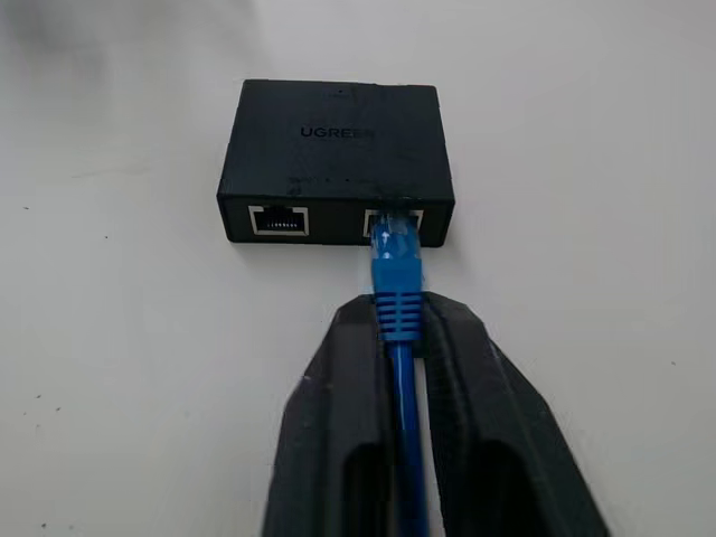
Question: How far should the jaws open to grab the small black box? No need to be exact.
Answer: ~5 cm.

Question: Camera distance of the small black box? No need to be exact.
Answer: ~11 cm.

